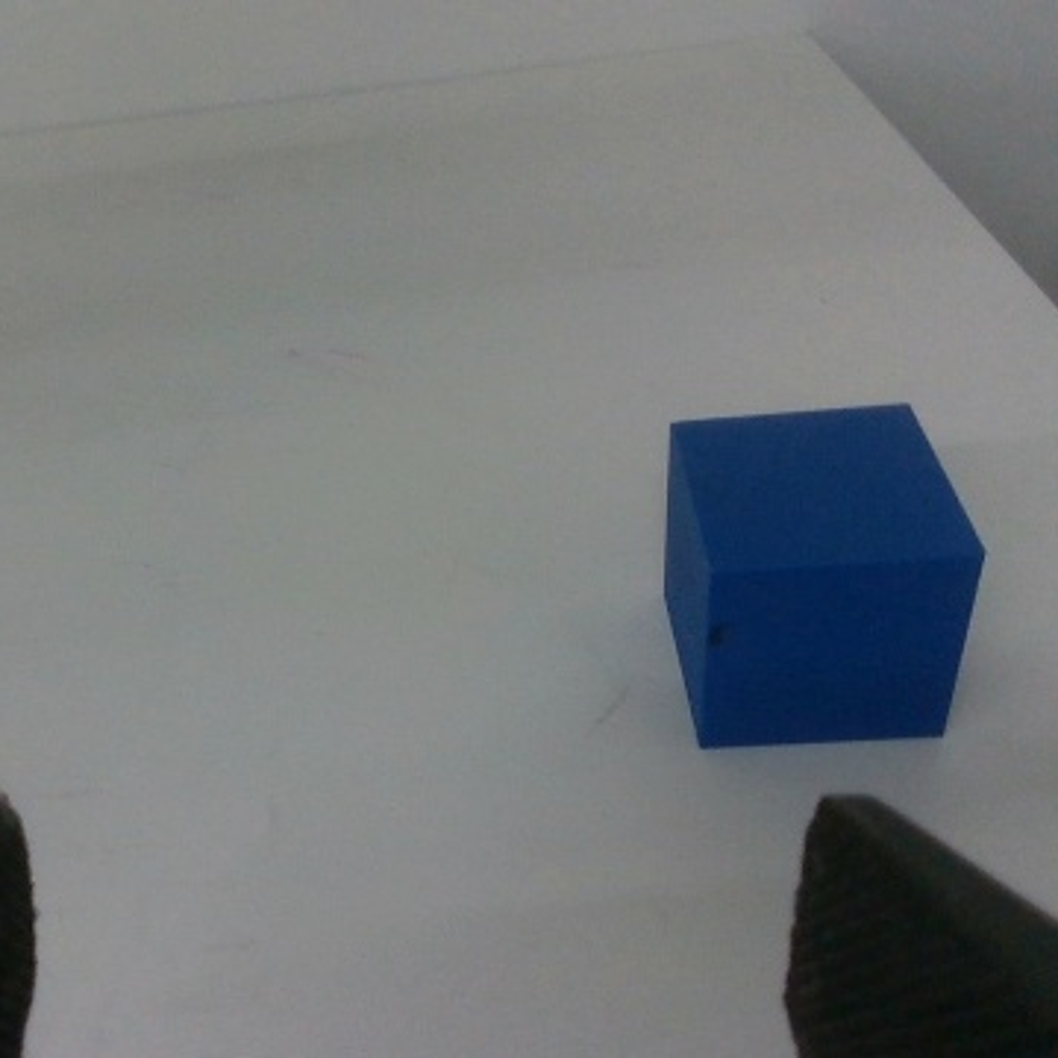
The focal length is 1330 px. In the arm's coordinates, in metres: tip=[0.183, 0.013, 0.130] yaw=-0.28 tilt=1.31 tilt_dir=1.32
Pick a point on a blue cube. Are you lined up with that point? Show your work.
Blue cube: at (824, 574)
Going straight down, the gripper lands: below the picture
Gap right in the picture ≈ 0.077 m
Gap up in the picture ≈ 0.125 m
Picture right, in the arm's axes = (cos(yaw), sin(yaw)) = (cos(-0.28), sin(-0.28)) = (0.961, -0.276)
Picture up, in the arm's axes = (-sin(yaw), cos(yaw)) = (0.276, 0.961)
Move = gap right * picture right + gap up * picture up = 0.077 * (0.961, -0.276) + 0.125 * (0.276, 0.961) = (0.108, 0.099) m
Target = tip + move = (0.183, 0.013) + (0.108, 0.099) = (0.291, 0.112) m
Distance to move = sqrt(0.108^2 + 0.099^2) = 0.147 m
Lined up (within 0.02 m)? 0.147 >= 0.02, so no
